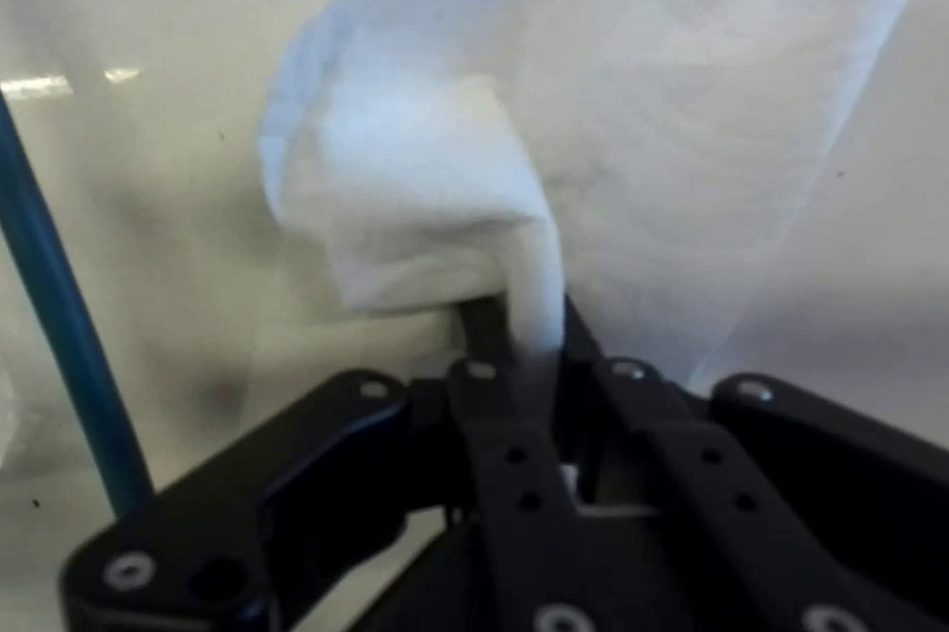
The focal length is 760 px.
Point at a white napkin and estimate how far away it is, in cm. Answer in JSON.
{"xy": [665, 95], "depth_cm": 15.3}
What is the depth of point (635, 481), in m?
0.106
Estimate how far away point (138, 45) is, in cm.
15.1
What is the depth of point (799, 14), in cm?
14.8
